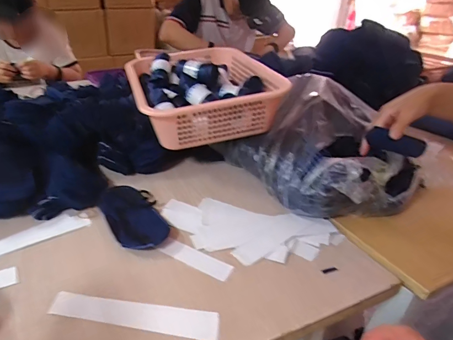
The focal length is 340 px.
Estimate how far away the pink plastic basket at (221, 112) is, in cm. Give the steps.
Edge pixels: (136, 106), (291, 83)
Real span ≈ 36.7 cm
Span in the image = √((291 − 136)² + (106 − 83)²) = 157 px
Distance = focal length × real span / span in the image = 340 × 36.7 / 157 = 79.5 cm
